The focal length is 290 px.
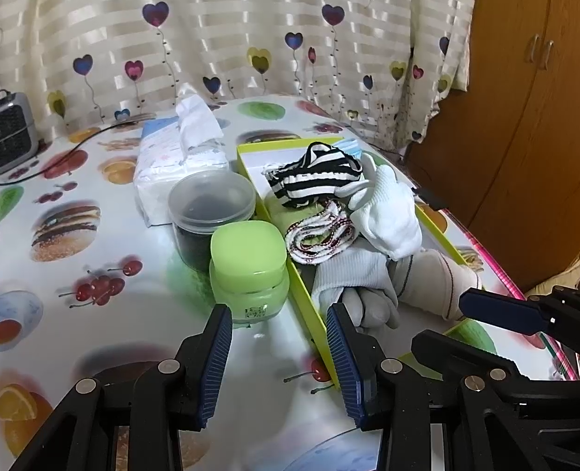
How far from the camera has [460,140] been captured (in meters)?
0.848

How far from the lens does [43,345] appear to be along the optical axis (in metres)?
0.153

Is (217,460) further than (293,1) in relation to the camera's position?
No

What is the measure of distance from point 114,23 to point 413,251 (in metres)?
0.677

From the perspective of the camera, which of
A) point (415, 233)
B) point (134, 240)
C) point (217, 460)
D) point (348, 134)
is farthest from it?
point (348, 134)

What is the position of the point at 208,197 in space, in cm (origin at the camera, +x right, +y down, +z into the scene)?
(-6.1, -2.9, 21.0)

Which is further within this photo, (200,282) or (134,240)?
(134,240)

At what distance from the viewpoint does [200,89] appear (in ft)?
1.995

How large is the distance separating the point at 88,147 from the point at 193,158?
0.976 ft

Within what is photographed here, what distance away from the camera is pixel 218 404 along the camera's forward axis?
0.157 meters

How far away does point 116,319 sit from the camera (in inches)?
7.35

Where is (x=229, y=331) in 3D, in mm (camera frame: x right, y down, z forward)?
(-25, 39, 111)

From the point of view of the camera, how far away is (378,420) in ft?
0.212

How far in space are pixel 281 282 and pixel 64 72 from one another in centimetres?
63.1

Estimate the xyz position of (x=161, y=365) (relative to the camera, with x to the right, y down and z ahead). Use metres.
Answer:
(-0.039, 0.040, 0.074)

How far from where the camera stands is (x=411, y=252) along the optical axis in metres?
0.195

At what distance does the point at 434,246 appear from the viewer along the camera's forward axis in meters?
0.257

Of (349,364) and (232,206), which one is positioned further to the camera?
(232,206)

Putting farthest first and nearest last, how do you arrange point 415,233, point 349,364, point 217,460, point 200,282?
point 200,282 > point 415,233 > point 217,460 > point 349,364

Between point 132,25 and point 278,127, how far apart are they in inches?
16.73

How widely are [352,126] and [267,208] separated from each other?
29.13 inches

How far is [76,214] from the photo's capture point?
0.854ft

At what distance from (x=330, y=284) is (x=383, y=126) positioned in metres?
0.916
